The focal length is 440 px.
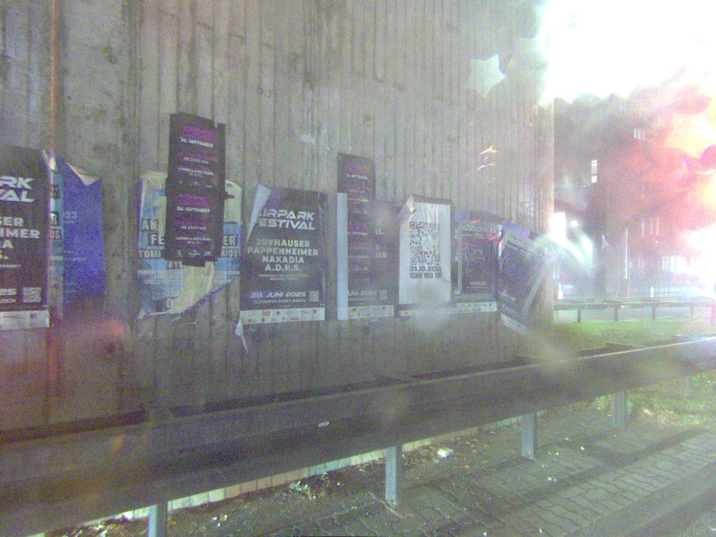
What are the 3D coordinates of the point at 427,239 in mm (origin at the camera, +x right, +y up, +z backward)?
(548, 221, -3555)

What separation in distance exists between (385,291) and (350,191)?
76 cm

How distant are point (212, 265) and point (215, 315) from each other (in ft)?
0.94

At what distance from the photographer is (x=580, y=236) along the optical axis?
45.4m

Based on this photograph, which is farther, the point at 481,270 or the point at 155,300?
the point at 481,270

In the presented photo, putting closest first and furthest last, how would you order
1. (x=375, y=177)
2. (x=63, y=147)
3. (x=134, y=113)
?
(x=63, y=147)
(x=134, y=113)
(x=375, y=177)

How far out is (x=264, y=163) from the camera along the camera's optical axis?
2.76m

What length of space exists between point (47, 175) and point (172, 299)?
852 millimetres

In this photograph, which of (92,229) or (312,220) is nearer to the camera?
(92,229)

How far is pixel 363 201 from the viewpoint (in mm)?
3201

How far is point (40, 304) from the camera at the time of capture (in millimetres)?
2069

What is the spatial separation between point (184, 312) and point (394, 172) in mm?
1833

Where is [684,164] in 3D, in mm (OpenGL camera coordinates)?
(37887, 11567, -53320)

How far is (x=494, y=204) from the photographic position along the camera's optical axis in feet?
13.3

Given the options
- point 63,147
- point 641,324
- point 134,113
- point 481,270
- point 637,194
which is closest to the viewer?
point 63,147

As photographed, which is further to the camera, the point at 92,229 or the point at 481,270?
the point at 481,270

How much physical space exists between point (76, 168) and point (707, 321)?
1445 centimetres

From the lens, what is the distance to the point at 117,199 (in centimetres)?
231

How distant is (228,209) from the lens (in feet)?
8.72

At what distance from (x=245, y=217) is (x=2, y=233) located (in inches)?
47.6

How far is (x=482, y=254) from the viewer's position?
3.96 metres

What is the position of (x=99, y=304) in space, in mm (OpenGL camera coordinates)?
(-1362, -186, -2255)

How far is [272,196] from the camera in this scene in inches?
112
